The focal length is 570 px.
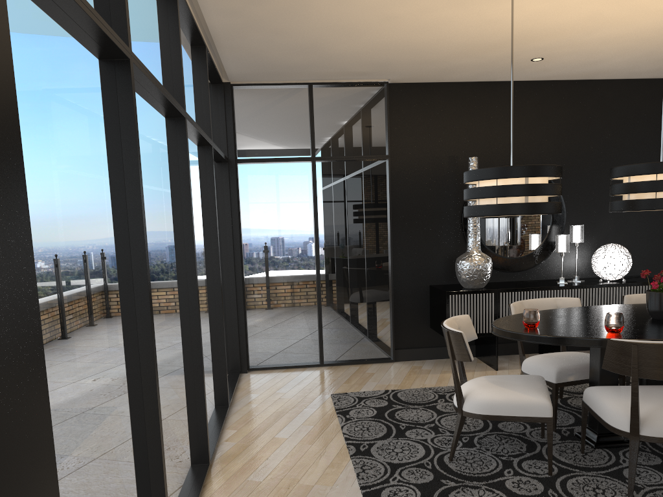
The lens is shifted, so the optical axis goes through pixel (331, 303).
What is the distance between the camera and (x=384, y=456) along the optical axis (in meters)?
3.43

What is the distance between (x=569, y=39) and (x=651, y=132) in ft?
6.62

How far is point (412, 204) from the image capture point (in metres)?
5.65

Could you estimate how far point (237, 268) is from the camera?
17.9 feet

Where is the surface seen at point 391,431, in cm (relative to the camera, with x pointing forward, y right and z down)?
(383, 40, 86)

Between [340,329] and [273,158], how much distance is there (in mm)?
1783

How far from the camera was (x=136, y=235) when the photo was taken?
2112 millimetres

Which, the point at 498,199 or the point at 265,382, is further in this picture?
the point at 265,382

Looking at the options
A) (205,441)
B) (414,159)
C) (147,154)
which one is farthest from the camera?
(414,159)

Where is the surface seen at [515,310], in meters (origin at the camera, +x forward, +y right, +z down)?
(4.03, 1.30, 0.05)

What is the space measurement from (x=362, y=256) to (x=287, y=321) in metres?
0.98

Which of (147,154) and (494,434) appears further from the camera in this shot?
(494,434)

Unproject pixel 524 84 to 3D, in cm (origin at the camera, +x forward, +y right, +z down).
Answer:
(559, 189, -214)

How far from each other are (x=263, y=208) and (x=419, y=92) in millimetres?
1876

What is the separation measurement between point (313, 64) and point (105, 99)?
3208 millimetres

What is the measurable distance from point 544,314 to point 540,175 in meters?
1.10

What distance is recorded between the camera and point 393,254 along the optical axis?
18.7 feet

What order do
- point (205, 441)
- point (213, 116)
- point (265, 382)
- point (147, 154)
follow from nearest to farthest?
point (147, 154), point (205, 441), point (213, 116), point (265, 382)

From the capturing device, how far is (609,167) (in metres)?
5.78

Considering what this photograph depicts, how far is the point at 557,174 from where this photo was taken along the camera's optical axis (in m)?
3.07

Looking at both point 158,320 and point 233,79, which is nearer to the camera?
point 158,320

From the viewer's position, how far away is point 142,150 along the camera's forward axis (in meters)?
2.37

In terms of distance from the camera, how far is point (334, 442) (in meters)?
3.71
